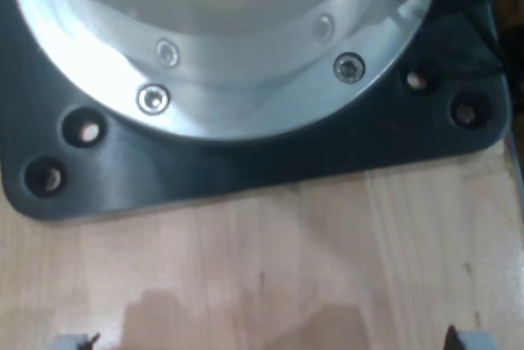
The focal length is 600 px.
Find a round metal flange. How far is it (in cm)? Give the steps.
Position in the image: (235, 90)
Edges: (34, 35), (394, 62)
Apparent span = √((394 - 34)² + (62 - 35)²) = 361 px
Real span ≈ 9.8 cm
Distance from the camera = focal length · real span / apparent span = 600 · 9.8 / 361 = 16.3 cm
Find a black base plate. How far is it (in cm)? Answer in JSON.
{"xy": [136, 169], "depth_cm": 17.2}
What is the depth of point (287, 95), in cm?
16.3
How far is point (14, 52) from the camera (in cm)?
17.4
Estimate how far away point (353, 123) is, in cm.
17.4
